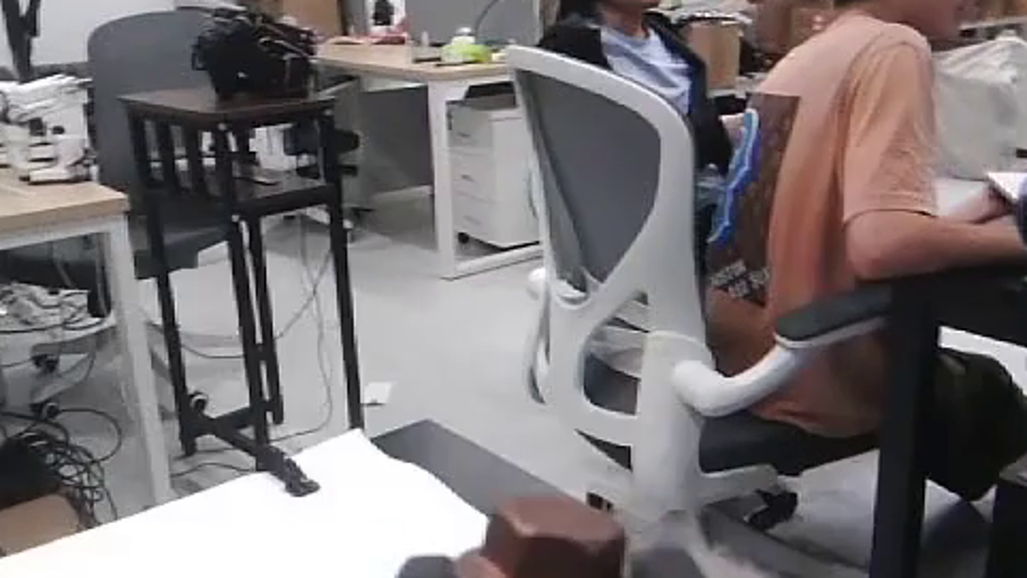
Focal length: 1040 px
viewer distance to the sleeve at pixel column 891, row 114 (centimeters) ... 135.7
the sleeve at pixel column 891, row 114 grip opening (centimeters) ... 11.5
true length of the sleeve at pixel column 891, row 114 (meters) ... 0.222
